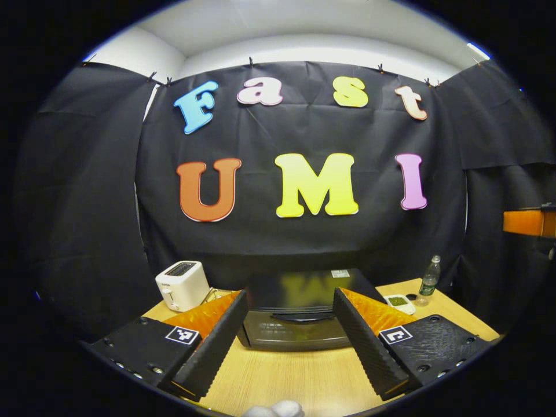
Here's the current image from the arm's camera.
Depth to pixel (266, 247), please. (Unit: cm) It's roughly 69.4 cm from the lens.
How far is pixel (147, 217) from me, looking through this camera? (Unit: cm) About 71.2 cm.
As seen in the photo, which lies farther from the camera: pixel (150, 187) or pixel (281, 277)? Pixel (150, 187).
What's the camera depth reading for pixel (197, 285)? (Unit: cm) The depth is 53.8 cm.
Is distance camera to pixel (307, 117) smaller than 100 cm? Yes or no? yes
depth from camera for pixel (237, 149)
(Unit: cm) Somewhere near 74.1 cm.
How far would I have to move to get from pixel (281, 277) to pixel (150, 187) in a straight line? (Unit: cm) The distance is about 71.5 cm.
